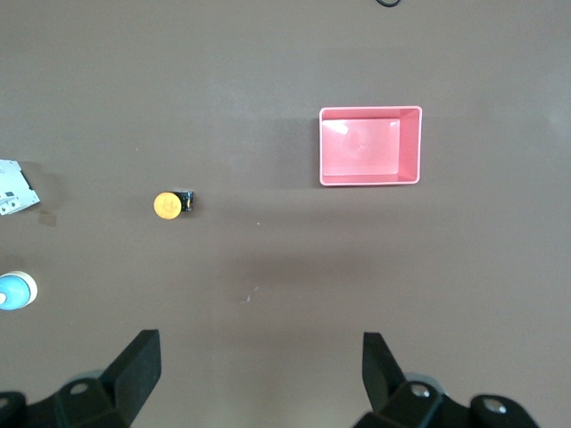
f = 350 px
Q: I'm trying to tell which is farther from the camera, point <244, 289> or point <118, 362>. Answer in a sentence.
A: Comparing point <244, 289> with point <118, 362>, the object at greater depth is point <244, 289>.
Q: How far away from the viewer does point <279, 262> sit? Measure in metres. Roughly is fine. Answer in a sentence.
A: In this image, the depth of point <279, 262> is roughly 0.59 meters.
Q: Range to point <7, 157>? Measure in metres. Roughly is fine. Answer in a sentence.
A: Point <7, 157> appears at a camera distance of 0.56 meters.
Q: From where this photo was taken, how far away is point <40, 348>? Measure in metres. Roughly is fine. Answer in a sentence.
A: The range from the camera to point <40, 348> is 0.61 meters.
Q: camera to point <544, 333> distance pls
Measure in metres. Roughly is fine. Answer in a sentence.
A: From the lens, point <544, 333> is about 0.62 meters away.
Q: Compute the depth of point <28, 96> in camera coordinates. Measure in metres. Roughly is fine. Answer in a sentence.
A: From the lens, point <28, 96> is about 0.54 meters away.
